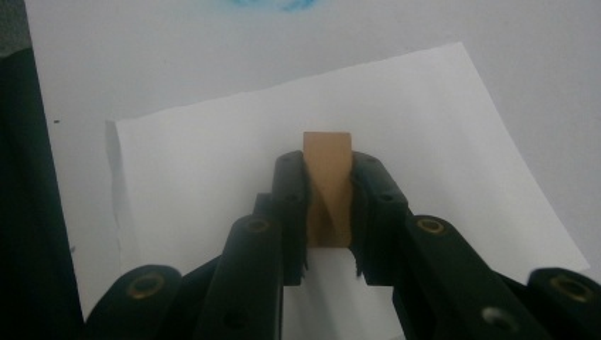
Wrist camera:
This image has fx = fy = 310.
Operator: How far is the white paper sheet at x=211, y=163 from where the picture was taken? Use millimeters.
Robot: 115 mm
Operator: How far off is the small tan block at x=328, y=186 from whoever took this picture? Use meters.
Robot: 0.093 m
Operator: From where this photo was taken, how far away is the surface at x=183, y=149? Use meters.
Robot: 0.116 m
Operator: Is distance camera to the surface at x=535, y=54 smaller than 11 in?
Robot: Yes
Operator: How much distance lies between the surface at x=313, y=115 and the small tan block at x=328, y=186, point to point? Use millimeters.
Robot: 40 mm
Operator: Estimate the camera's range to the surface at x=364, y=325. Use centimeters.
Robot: 10.2 cm
